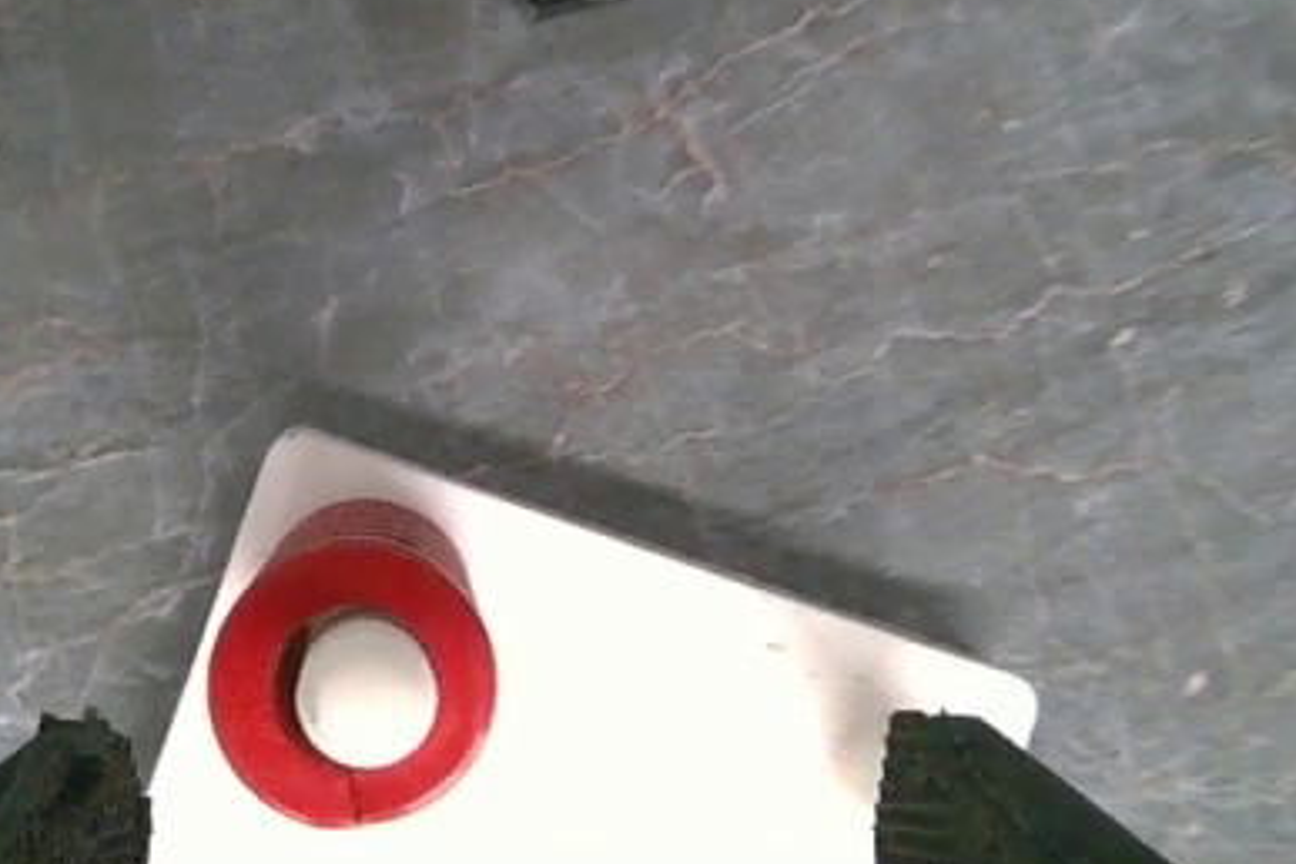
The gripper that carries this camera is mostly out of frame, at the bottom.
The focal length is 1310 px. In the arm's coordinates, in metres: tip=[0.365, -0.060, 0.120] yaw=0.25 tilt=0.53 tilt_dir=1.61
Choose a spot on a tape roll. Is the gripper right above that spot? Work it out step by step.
Tape roll: at (370, 557)
Where the gripper would land: (488, 748)
Gap right in the image ~ -0.012 m
Gap up in the image ~ 0.019 m
Image right, in the arm's axes = (cos(yaw), sin(yaw)) = (cos(0.25), sin(0.25)) = (0.969, 0.247)
Image up, in the arm's axes = (-sin(yaw), cos(yaw)) = (-0.247, 0.969)
Move = gap right * image right + gap up * image up = -0.012 * (0.969, 0.247) + 0.019 * (-0.247, 0.969) = (-0.016, 0.015) m
New position = tip + move = (0.365, -0.060) + (-0.016, 0.015) = (0.349, -0.045) m
Length of the move = sqrt((-0.016)**2 + 0.015**2) = 0.022 m
Lined up (within 0.02 m)? 0.022 >= 0.02, so no
